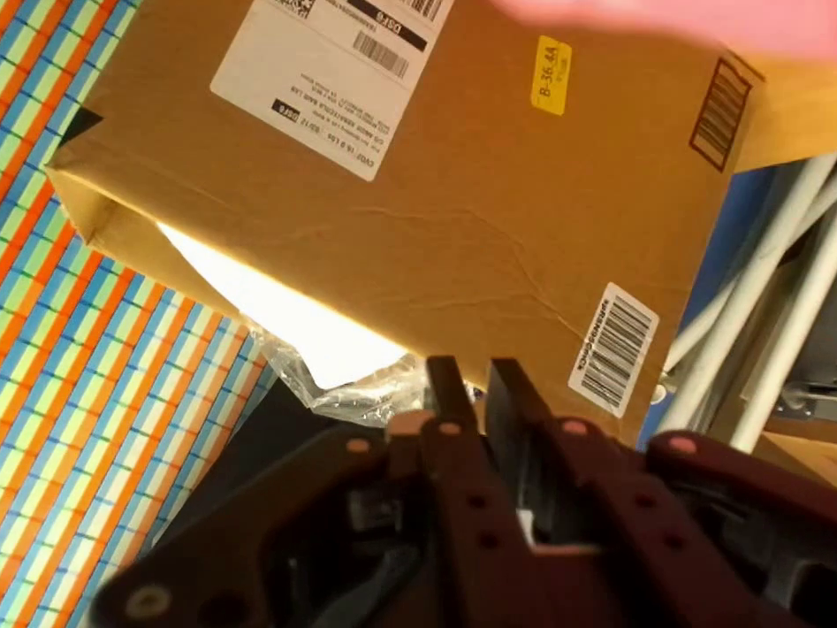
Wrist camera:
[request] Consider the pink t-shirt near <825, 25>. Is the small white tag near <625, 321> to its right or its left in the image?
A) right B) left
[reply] B
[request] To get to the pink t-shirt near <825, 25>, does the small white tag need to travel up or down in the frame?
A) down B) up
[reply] B
